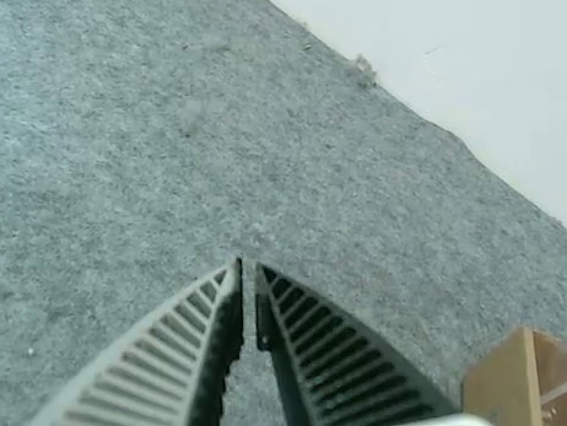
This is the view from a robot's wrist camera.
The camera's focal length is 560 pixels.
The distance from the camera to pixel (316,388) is 10 cm.
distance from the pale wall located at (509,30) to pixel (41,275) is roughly 37 cm
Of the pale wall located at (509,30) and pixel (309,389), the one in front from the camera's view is pixel (309,389).
